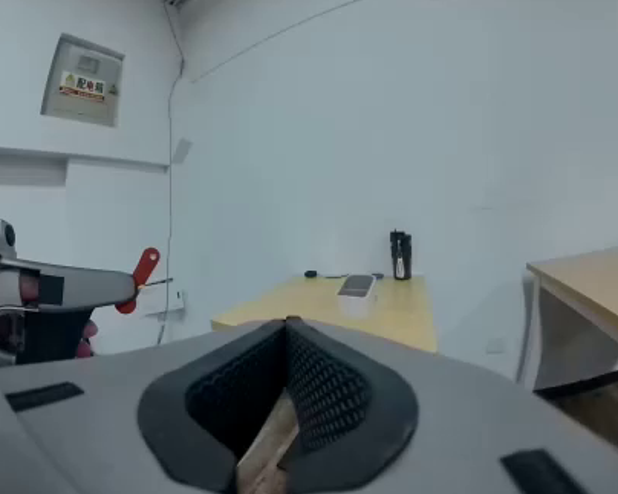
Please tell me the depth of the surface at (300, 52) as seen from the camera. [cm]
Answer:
The surface at (300, 52) sits about 95.0 centimeters away.
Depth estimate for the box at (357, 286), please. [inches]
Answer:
I'd estimate 27.7 inches.
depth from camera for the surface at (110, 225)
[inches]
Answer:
I'd estimate 42.0 inches.
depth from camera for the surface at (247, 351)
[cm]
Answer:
Maybe 8.6 centimeters.
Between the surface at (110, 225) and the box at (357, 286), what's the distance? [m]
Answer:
roughly 1.347 meters
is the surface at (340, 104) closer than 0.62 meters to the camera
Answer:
no
